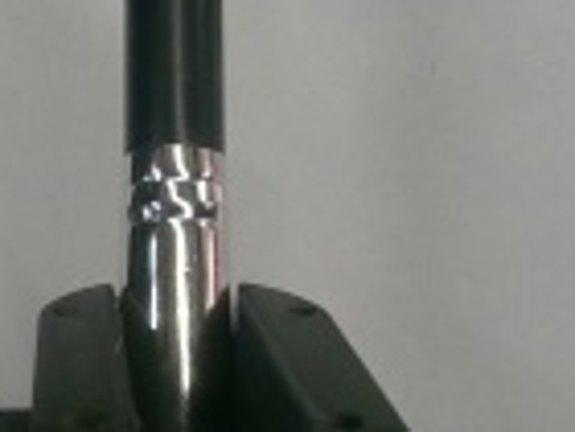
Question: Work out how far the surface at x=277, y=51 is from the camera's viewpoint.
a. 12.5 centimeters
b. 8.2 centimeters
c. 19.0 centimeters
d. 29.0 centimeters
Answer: c. 19.0 centimeters

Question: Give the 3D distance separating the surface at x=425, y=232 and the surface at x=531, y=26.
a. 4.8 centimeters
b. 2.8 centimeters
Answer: a. 4.8 centimeters

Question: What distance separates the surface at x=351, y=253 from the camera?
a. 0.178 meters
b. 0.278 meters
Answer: a. 0.178 meters

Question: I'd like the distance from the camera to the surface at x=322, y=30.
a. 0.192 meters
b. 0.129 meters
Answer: a. 0.192 meters

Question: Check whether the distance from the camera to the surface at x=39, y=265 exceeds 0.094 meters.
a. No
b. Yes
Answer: b. Yes

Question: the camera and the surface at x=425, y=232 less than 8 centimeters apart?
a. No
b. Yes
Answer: a. No

